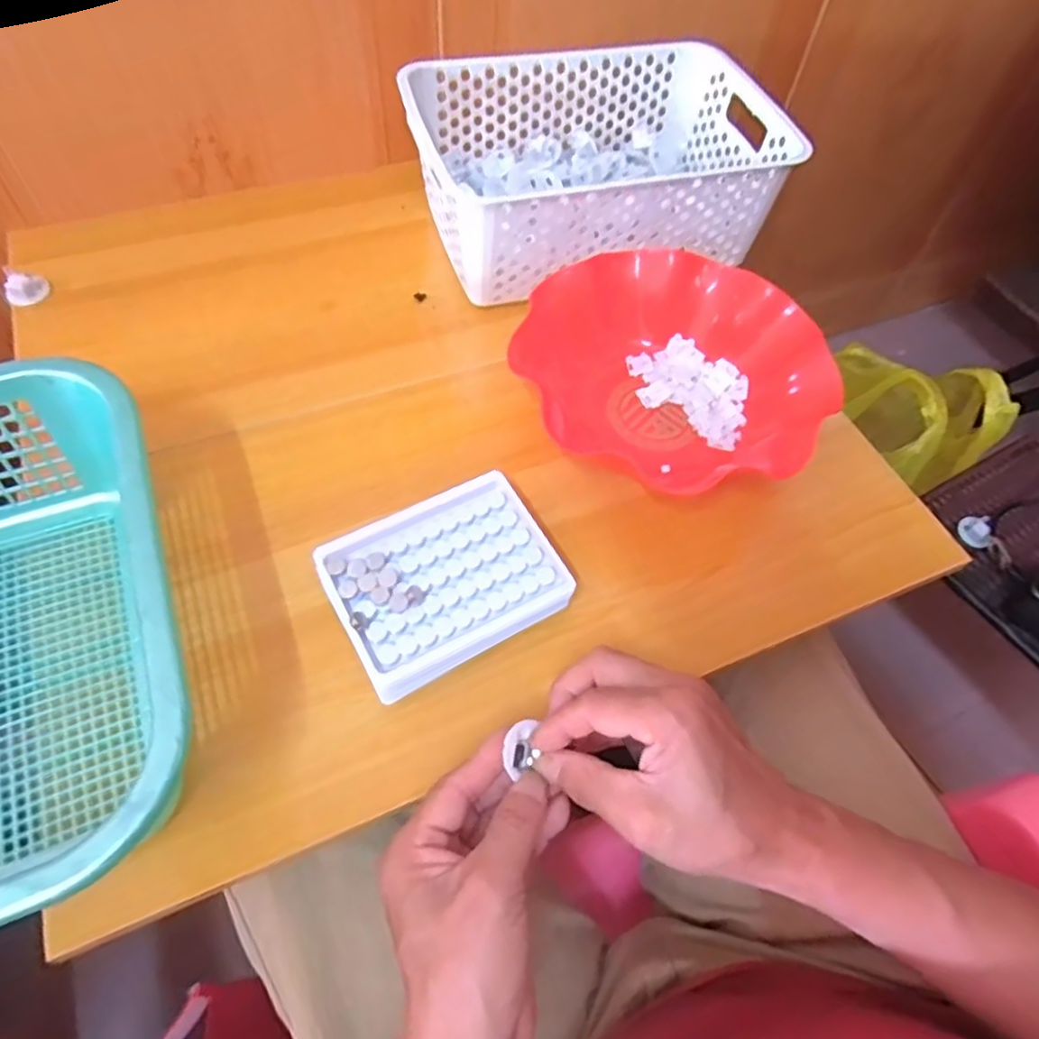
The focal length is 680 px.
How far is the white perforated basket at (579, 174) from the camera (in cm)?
60.6
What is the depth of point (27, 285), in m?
0.551
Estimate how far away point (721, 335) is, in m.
0.486
